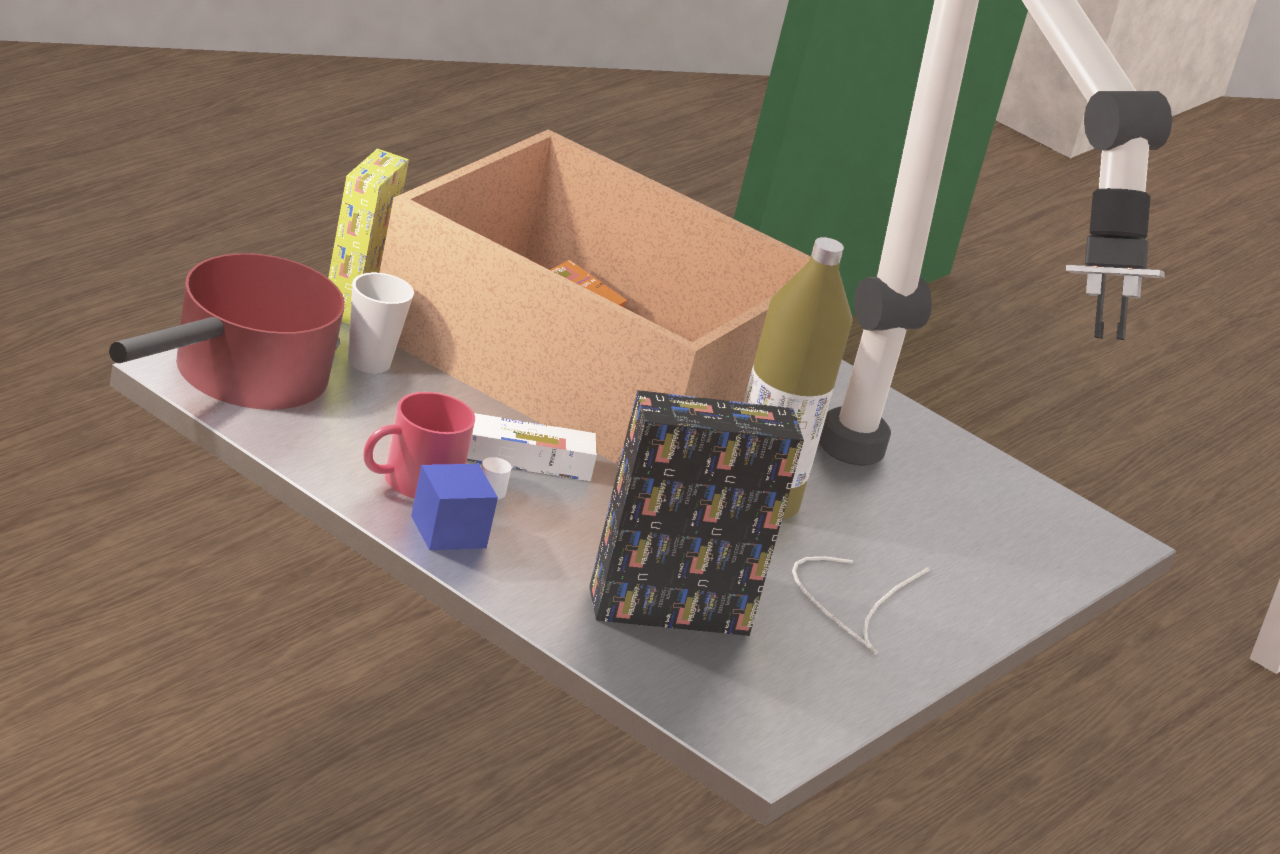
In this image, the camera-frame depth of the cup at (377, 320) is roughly 3.30 meters.
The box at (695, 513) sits 2.96 meters from the camera.
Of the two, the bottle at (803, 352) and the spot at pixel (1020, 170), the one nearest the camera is the bottle at (803, 352).
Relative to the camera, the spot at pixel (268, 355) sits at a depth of 3.19 meters.
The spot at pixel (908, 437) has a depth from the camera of 3.47 meters.
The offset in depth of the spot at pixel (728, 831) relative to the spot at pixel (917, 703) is 0.89 meters.
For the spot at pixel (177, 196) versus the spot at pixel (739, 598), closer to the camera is the spot at pixel (739, 598).
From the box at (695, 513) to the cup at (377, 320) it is 0.51 meters.
